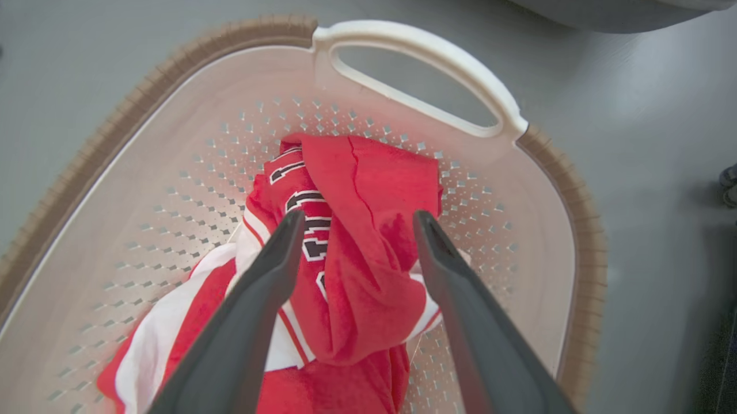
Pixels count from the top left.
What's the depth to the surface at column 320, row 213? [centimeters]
18.1 centimeters.
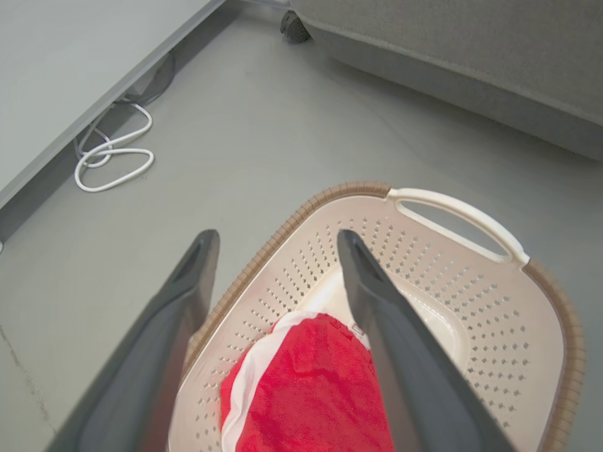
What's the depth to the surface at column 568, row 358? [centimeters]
20.6 centimeters.
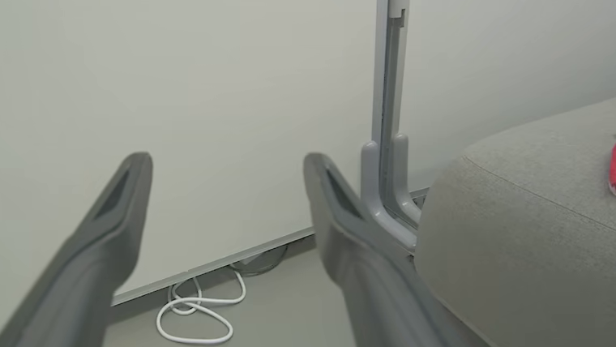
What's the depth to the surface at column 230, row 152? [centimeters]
70.4 centimeters.
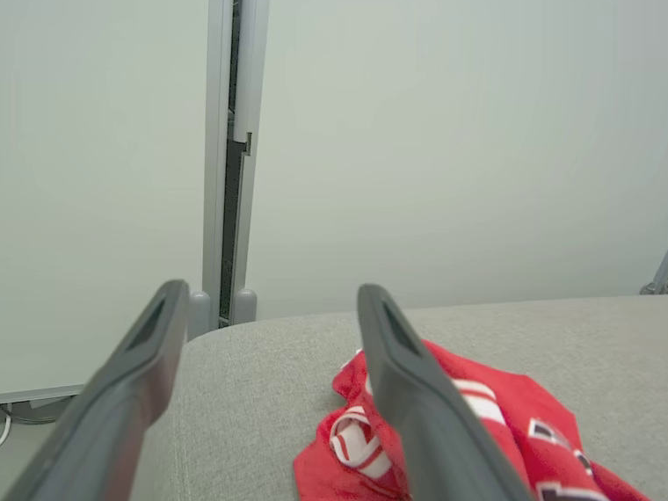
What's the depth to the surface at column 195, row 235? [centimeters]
65.2 centimeters.
